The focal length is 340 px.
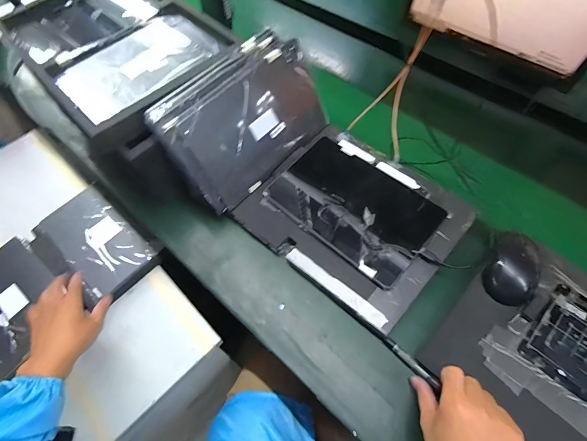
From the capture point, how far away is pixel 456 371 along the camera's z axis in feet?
1.319

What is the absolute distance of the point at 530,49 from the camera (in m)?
0.651

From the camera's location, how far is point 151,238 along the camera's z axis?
26.34 inches

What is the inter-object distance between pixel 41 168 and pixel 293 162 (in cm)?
65.4

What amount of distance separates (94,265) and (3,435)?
324 millimetres

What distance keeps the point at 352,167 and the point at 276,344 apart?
0.318 metres

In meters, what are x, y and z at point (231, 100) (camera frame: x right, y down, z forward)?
(-0.095, -0.183, 0.507)

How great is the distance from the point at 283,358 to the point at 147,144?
0.373 metres

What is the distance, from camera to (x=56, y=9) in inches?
26.42

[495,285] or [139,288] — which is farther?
[139,288]

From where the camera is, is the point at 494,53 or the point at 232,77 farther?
the point at 494,53

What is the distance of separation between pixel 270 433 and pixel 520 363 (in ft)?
1.322

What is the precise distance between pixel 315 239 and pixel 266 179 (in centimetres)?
14.4

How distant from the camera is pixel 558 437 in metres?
0.406

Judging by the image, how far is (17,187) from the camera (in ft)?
2.561

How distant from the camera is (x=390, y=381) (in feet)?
1.495

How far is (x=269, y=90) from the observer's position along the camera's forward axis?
543 mm

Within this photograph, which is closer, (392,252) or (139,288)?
(392,252)

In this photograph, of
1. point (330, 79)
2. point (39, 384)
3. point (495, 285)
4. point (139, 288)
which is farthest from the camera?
point (330, 79)

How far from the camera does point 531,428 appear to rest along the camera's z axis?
1.363ft

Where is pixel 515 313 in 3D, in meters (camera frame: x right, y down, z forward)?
(0.300, 0.125, 0.472)

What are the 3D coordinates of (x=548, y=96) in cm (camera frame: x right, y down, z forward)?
(48.9, -23.8, 67.3)

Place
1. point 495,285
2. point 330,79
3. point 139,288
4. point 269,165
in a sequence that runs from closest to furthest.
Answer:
point 495,285 < point 269,165 < point 139,288 < point 330,79
